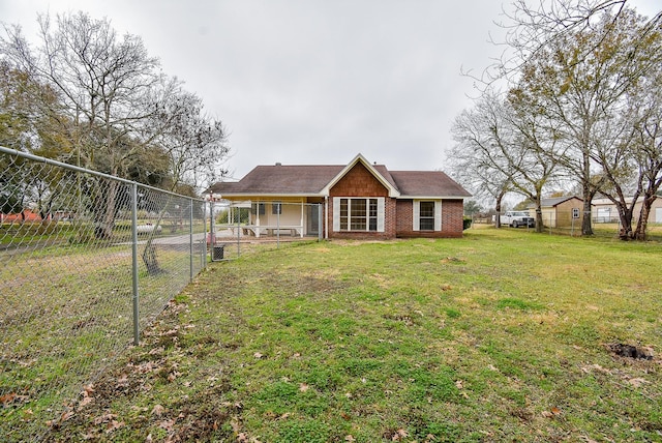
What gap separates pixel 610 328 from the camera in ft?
14.1

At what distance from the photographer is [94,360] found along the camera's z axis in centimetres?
321

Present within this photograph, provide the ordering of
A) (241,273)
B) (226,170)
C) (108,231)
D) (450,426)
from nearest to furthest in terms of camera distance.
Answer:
1. (450,426)
2. (108,231)
3. (241,273)
4. (226,170)

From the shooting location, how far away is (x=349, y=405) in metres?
2.61

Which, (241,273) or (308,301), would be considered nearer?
(308,301)

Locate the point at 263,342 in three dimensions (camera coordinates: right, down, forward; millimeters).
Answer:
(-870, 1547, 3814)

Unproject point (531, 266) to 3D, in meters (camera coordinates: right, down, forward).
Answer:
(5.95, 1.34, 8.84)

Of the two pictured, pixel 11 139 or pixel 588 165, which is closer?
pixel 11 139

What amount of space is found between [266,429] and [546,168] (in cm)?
2615

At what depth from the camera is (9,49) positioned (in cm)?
1306

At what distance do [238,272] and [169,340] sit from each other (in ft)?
13.6

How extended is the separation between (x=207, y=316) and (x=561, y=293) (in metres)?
6.77

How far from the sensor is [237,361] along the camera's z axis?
3340 millimetres

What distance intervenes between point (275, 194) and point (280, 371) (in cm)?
1454

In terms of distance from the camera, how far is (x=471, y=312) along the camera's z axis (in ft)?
16.2

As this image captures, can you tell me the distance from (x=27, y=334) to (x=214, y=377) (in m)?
3.01

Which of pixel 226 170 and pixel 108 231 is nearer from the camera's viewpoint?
pixel 108 231

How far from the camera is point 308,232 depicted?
18406 mm

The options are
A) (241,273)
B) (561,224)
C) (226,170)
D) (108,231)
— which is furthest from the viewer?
(561,224)

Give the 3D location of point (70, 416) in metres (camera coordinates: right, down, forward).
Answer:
(-2.12, 1.59, 2.42)

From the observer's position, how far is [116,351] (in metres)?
3.44

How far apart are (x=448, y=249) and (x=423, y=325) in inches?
338

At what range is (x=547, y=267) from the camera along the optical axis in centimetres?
868
